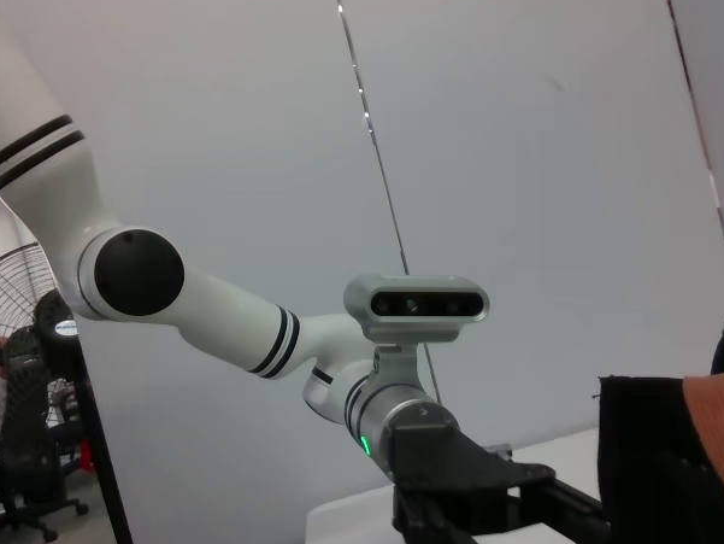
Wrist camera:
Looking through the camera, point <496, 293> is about 36 inches away.
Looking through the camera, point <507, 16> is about 35 inches away.
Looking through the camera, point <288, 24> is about 34 inches away.
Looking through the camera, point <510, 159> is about 36 inches away.
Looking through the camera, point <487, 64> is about 35 inches away.
